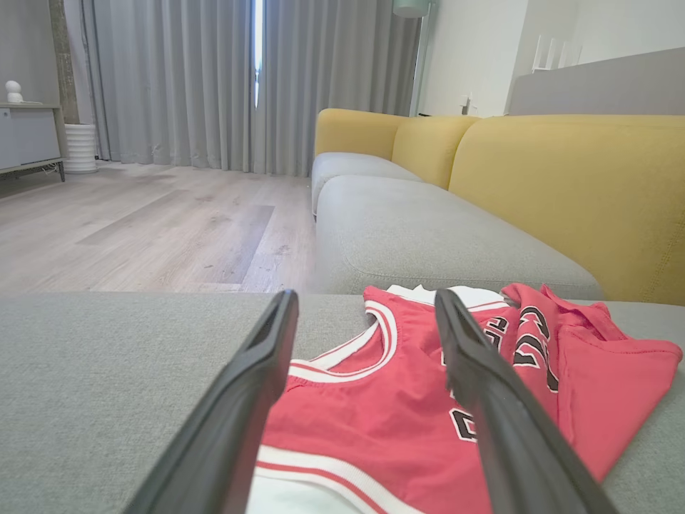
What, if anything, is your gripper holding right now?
The gripper is open and doesn't appear to be holding anything.
How long would a straight line from the garment @ 392,400 to the surface at 671,148 be?
77.0 cm
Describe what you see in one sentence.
A red and white sports jersey lies on a grey sofa surface in front of the gripper, with yellow sofa backs, a light wooden floor and grey curtains behind it.
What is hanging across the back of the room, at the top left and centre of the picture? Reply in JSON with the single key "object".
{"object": "grey curtains"}
